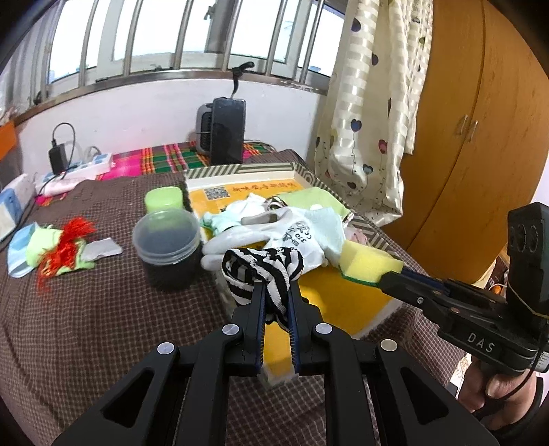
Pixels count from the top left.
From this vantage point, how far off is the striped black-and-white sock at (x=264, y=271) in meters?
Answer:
Estimated at 0.117m.
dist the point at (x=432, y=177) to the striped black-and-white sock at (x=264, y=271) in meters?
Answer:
About 0.978m, straight-line.
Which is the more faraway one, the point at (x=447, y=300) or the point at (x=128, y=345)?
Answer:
the point at (x=128, y=345)
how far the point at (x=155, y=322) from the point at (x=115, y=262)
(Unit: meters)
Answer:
The distance is about 0.098m.
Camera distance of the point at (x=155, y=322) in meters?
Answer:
0.169m.
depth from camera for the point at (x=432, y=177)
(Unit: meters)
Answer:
Approximately 0.728m.
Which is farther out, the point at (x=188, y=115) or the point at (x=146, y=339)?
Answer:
I'd go with the point at (x=188, y=115).
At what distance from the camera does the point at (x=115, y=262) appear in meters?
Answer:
0.203m.
